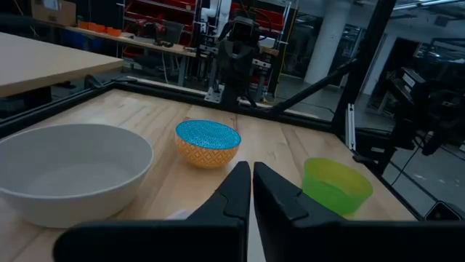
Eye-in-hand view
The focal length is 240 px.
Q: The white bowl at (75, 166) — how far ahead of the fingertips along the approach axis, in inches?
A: It's 8.8in.
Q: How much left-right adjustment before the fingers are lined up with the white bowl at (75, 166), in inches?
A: Looks like 10.1in to the left.
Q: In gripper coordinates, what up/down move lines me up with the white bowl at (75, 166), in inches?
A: The gripper should go 4.5in down.
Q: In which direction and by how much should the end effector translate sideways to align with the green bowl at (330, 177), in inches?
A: Estimate: 7.3in to the right.
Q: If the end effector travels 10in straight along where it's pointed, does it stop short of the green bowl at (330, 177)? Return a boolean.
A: True
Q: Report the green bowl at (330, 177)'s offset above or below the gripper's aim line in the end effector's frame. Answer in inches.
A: Move 7.7in down.
